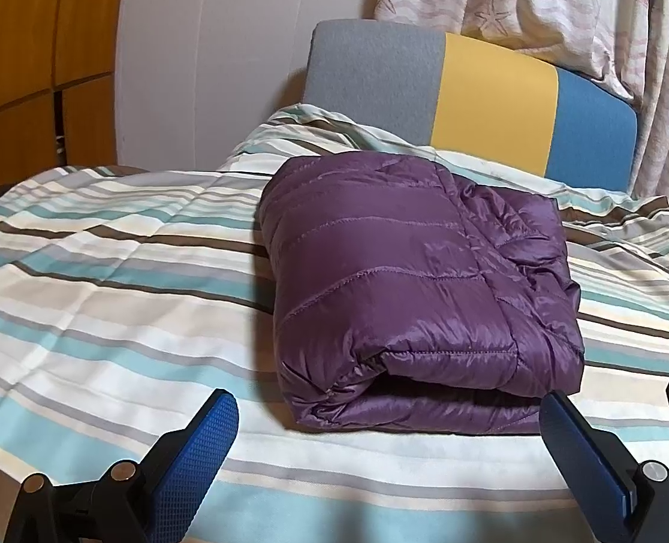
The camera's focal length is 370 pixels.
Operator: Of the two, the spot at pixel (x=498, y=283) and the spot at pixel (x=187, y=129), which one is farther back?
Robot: The spot at pixel (x=187, y=129).
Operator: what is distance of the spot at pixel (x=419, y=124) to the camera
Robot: 1.002 metres.
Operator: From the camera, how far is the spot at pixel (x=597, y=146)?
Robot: 0.969 metres.
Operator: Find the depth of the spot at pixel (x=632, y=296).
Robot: 0.433 metres.
